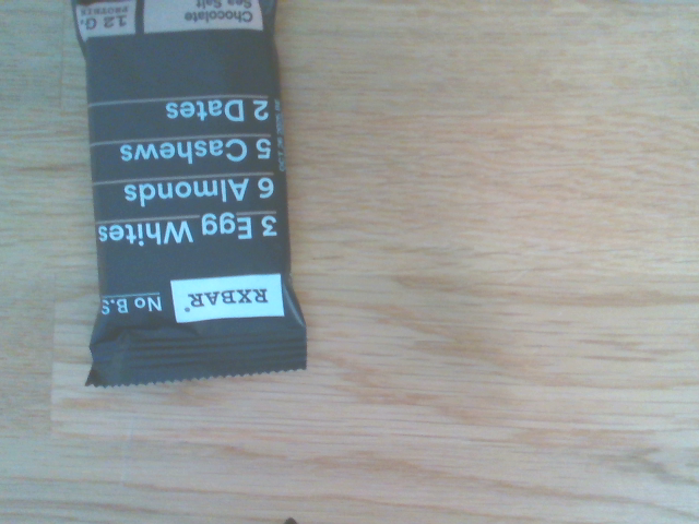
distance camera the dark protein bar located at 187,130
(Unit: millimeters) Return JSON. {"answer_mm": 186}
